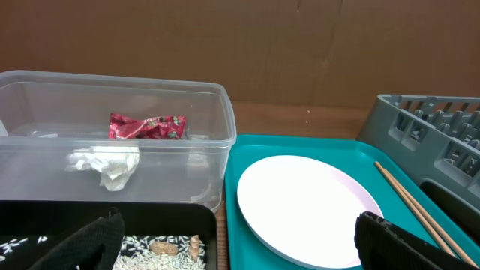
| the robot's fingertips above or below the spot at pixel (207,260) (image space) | above |
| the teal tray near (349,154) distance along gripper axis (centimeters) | 33.0 |
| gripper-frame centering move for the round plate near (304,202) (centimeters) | 8.7 to the right, 15.5 down |
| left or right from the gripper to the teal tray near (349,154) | right |
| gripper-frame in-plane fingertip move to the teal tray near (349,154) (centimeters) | 20.7 to the right, 16.4 down |
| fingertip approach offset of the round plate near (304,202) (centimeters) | 18.8 |
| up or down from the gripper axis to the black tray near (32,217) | down |
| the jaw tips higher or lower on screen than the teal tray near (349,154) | lower |
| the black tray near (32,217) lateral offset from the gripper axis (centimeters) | 20.5 to the left |
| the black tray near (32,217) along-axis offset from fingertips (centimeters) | 10.7 |
